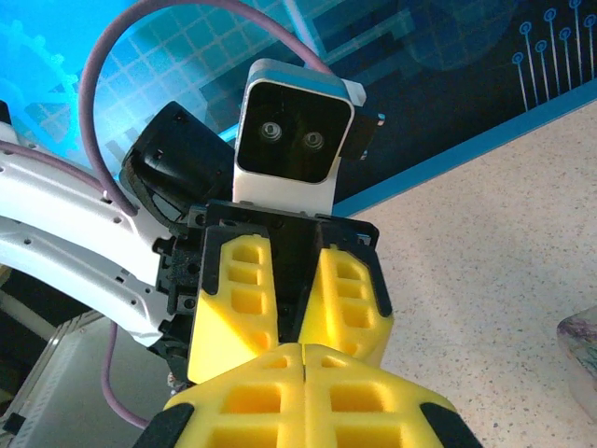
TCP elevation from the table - 285mm
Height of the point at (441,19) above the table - 203mm
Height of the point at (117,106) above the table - 335mm
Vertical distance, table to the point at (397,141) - 53mm
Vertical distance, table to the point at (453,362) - 0mm
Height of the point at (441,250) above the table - 0mm
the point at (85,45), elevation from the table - 424mm
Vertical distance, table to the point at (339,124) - 304mm
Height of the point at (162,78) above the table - 334mm
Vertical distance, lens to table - 359mm
